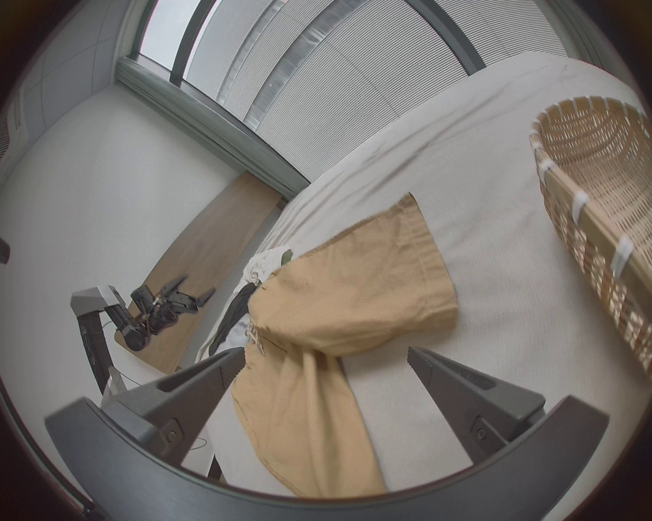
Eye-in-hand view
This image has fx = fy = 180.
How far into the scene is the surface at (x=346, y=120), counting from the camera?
Close to 92.4 cm.
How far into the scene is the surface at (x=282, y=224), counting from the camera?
Close to 106.8 cm.
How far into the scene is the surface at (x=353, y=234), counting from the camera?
Close to 34.7 cm.
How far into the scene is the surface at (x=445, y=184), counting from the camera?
Close to 22.6 cm.
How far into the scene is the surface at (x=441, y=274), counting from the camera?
Close to 15.2 cm.
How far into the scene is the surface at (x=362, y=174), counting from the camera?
Close to 53.2 cm.
